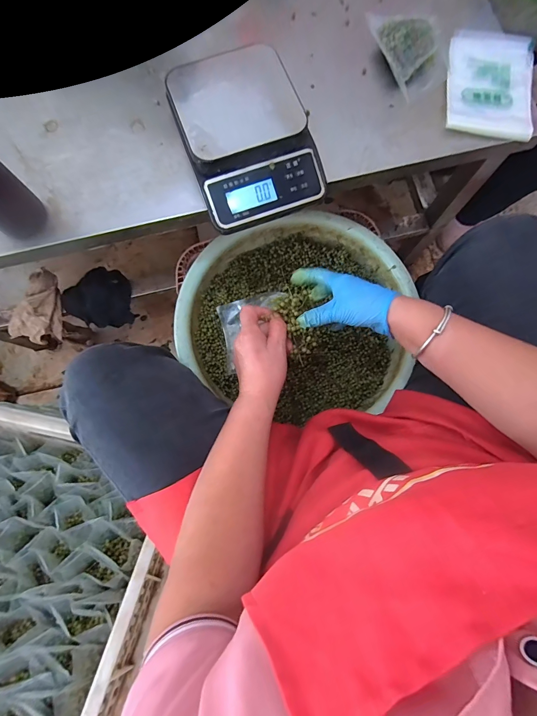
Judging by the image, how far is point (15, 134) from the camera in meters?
0.469

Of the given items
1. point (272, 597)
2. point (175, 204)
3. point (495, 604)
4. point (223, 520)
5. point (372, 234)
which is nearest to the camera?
point (495, 604)

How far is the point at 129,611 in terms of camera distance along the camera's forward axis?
405 millimetres

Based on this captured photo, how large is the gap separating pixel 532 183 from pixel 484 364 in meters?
0.627

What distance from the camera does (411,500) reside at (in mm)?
212

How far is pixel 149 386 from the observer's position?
36.6cm

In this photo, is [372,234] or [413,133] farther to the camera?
[372,234]

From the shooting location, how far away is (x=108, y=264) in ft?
3.028

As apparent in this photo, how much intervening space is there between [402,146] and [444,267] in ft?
0.569

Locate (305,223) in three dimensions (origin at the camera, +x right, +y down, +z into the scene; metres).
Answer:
(0.063, -0.228, 0.571)

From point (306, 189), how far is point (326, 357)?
0.831 ft

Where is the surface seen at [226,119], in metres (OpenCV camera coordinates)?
(-0.051, -0.290, 0.410)

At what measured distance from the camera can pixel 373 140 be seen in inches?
17.86

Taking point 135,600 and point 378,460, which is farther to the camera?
point 135,600

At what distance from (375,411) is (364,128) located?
39.7cm

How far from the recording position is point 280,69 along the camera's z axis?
0.420m

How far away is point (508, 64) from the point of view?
0.453 meters

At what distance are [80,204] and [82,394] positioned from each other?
0.264m

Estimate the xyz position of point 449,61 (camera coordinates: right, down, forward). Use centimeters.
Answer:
(24.6, -40.4, 45.8)

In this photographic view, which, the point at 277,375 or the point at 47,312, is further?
the point at 47,312

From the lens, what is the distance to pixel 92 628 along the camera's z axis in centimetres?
45.4

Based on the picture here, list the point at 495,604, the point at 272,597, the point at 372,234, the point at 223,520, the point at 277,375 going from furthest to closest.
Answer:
1. the point at 372,234
2. the point at 277,375
3. the point at 223,520
4. the point at 272,597
5. the point at 495,604

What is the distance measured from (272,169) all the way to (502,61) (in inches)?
13.99
